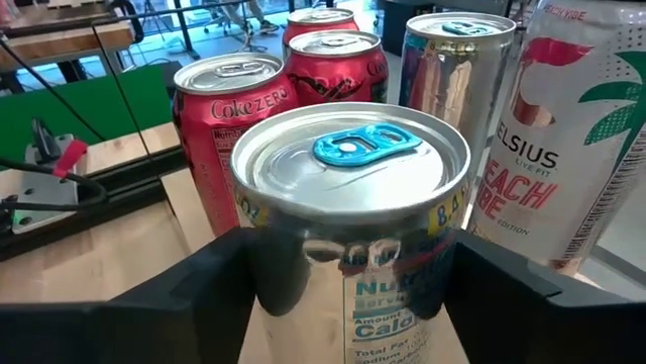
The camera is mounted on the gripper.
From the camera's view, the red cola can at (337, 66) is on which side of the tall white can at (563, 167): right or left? Left.
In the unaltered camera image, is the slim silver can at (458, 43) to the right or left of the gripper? Right.
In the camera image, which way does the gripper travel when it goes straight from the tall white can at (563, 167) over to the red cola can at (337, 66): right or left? Left.
